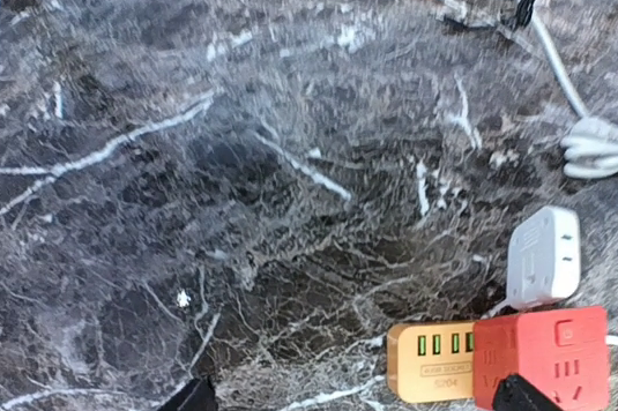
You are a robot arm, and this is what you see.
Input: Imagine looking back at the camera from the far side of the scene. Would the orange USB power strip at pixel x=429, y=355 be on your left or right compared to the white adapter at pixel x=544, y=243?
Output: Right.
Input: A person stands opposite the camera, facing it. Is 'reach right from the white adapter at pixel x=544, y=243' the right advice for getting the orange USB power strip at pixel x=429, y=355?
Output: Yes.
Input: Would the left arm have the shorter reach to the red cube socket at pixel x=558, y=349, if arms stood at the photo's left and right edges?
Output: No.
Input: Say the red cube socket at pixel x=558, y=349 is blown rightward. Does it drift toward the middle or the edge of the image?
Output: The edge.
